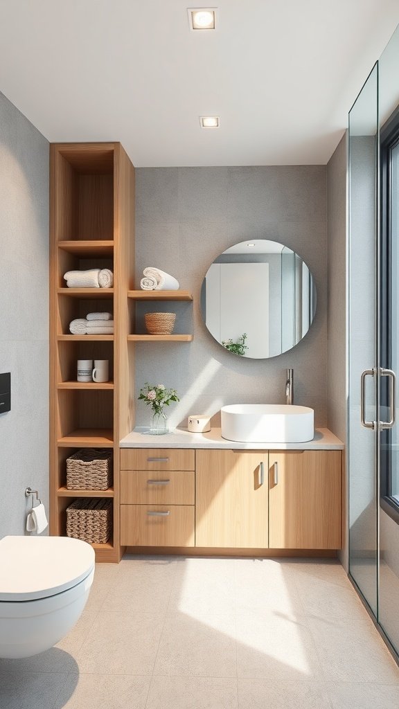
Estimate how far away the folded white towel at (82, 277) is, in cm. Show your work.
Opposite edges: (63, 278), (98, 278)
True size ~ 20.9 cm
Size in pixels = 98 - 63 = 35 px
Focal length ~ 520 px
Distance from the camera = focal length * true size / size in pixels = 520 * 20.9 / 35 = 310.5 cm
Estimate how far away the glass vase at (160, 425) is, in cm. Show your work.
Opposite edges: (161, 411), (161, 435)
True size ~ 16.5 cm
Size in pixels = 435 - 411 = 24 px
Distance from the camera = focal length * true size / size in pixels = 520 * 16.5 / 24 = 357.5 cm
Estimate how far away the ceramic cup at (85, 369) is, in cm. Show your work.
Opposite edges: (84, 359), (84, 382)
True size ~ 14.1 cm
Size in pixels = 382 - 359 = 23 px
Distance from the camera = focal length * true size / size in pixels = 520 * 14.1 / 23 = 318.8 cm
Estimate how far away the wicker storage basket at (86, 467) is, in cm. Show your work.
Opposite edges: (65, 470), (113, 470)
True size ~ 28.3 cm
Size in pixels = 113 - 65 = 48 px
Distance from the camera = focal length * true size / size in pixels = 520 * 28.3 / 48 = 306.6 cm
